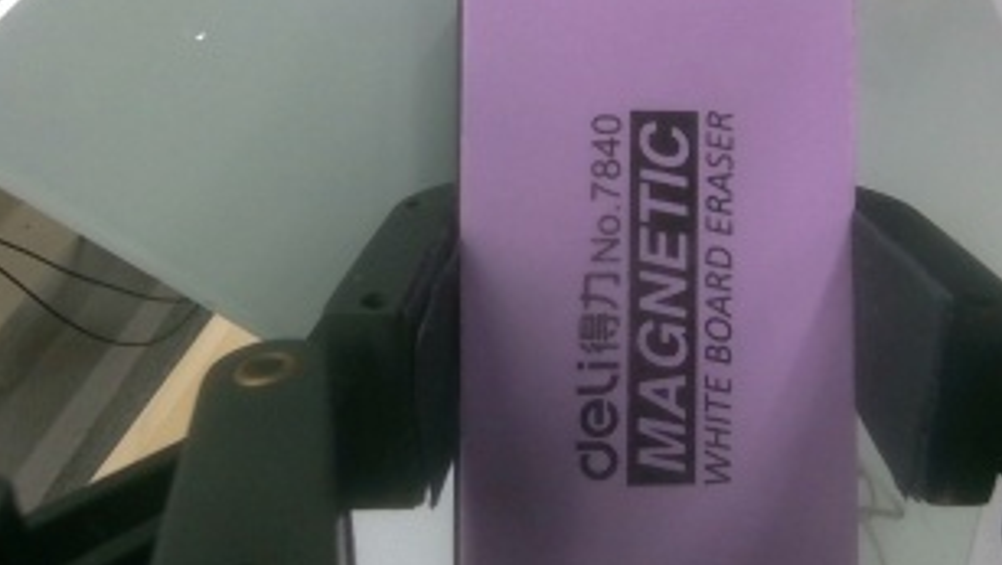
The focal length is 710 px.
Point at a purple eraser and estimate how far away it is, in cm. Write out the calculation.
Pixel: (660, 142)
Edges: (461, 225), (846, 225)
Size in the image = 846 - 461 = 385 px
Real size ~ 4.7 cm
Distance = focal length * real size / size in the image = 710 * 4.7 / 385 = 8.7 cm
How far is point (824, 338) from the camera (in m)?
0.087
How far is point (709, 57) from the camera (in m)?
0.086
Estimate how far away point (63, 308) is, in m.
1.496
